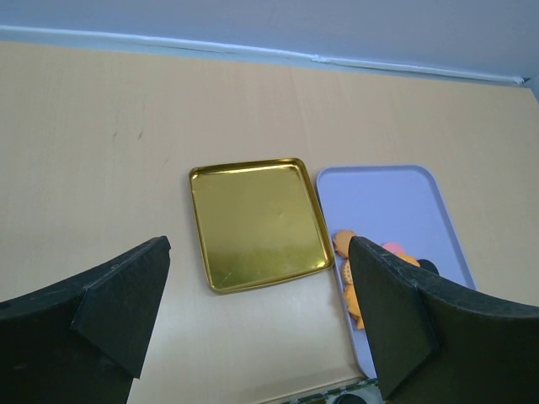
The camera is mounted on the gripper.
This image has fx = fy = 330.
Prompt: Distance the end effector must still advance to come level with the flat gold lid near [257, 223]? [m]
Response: 0.186

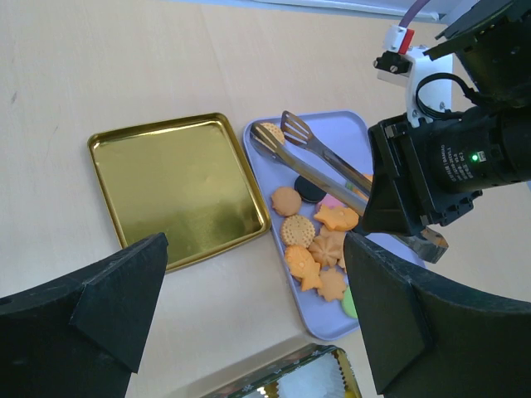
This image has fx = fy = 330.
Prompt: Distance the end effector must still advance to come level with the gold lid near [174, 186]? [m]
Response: 0.180

